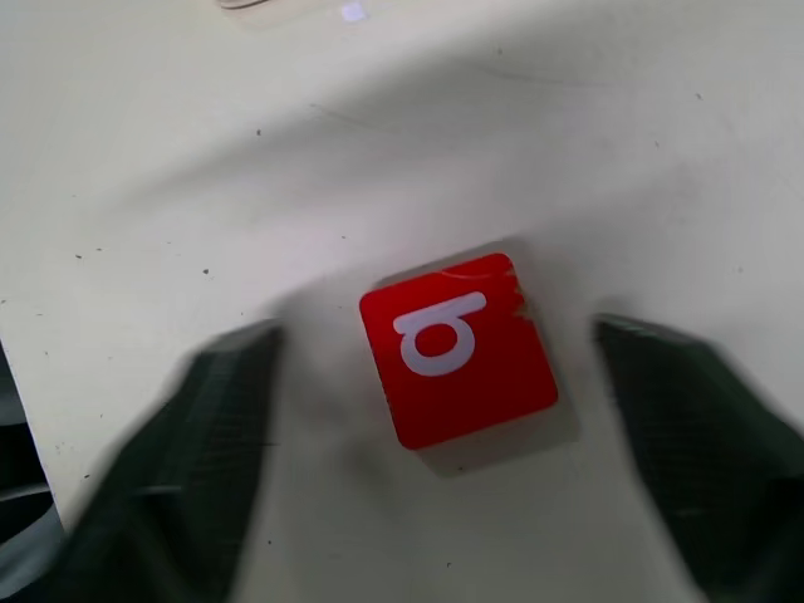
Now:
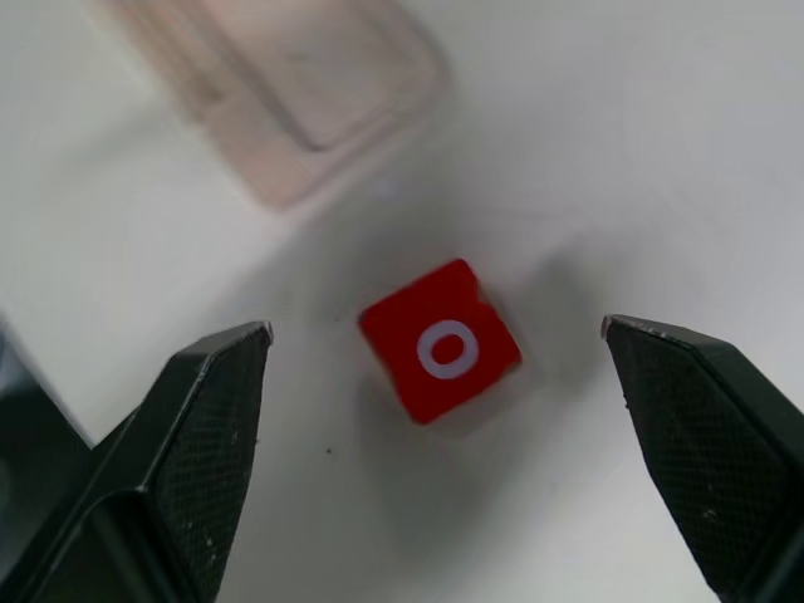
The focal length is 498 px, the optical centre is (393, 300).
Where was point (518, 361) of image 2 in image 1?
moved
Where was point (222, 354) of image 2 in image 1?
on the gripper
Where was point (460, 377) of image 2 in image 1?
moved
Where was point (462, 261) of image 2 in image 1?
moved
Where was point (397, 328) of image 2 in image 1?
moved
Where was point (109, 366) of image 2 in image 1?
out of view
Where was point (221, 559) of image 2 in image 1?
on the gripper
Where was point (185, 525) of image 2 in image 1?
on the gripper
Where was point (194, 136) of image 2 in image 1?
out of view
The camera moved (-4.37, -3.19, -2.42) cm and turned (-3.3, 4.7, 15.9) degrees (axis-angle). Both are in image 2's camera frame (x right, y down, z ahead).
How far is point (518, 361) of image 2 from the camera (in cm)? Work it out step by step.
In image 1: it moved, so can't triangulate
Estimated depth ≈ 13.2 cm
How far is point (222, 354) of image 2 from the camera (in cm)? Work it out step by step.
In image 1: it moves with the camera, so can't triangulate
Estimated depth ≈ 7.7 cm
